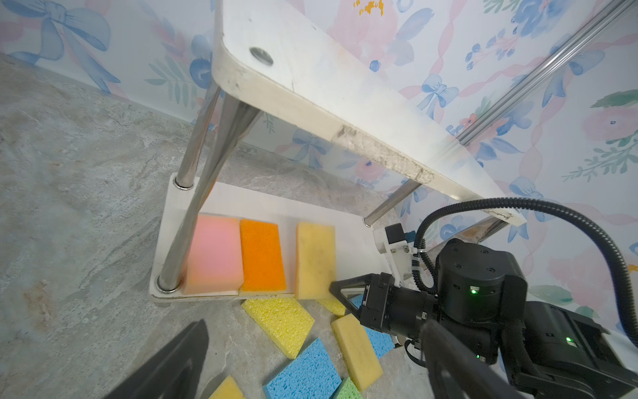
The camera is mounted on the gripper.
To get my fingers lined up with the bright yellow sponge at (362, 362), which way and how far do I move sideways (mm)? 92 to the right
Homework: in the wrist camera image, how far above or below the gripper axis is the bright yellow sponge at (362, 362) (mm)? 358 down
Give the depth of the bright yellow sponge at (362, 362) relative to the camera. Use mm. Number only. 426
